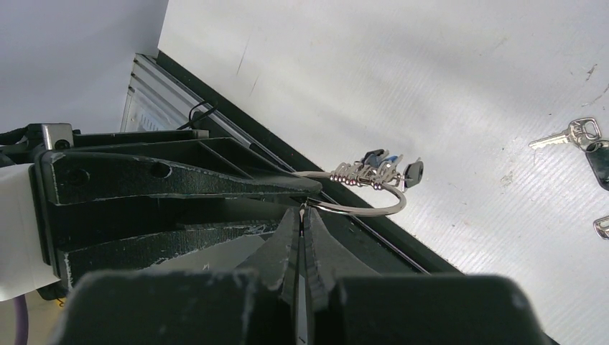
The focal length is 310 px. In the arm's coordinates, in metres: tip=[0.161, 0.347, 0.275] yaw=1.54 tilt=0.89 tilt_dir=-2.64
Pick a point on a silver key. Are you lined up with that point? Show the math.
Silver key: pixel (576, 134)
Going straight down, the gripper lands at: (421, 163)
Offset right in the image ≈ 0.137 m
Offset up in the image ≈ 0.034 m
Image right, in the arm's axes = (cos(yaw), sin(yaw)) = (cos(1.54), sin(1.54)) = (0.031, 1.000)
Image up, in the arm's axes = (-sin(yaw), cos(yaw)) = (-1.000, 0.031)
Move = offset right · image right + offset up · image up = 0.137 · (0.031, 1.000) + 0.034 · (-1.000, 0.031) = (-0.030, 0.138) m
New position = tip + move = (0.161, 0.347) + (-0.030, 0.138) = (0.131, 0.485) m
Distance to move = √((-0.030)² + 0.138²) = 0.141 m
Lined up (within 0.02 m)? 0.141 ≥ 0.02, so no
